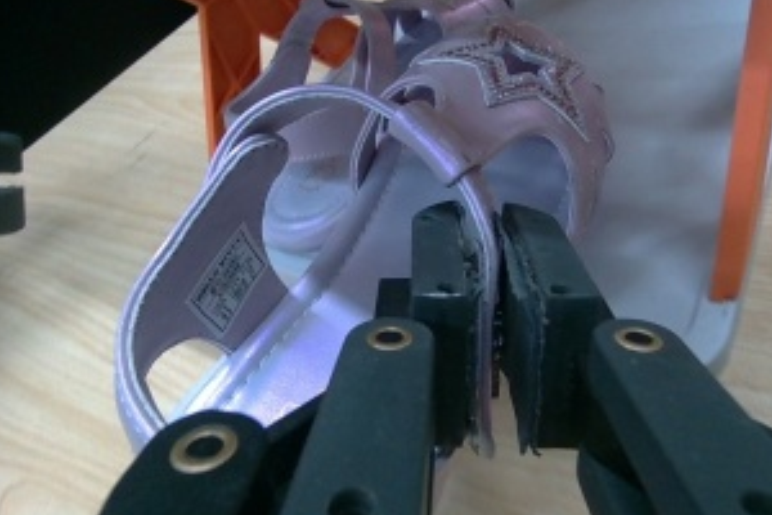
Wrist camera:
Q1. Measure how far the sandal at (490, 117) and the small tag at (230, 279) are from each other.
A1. Estimated: 83 millimetres.

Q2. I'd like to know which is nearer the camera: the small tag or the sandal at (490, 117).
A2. The sandal is closer.

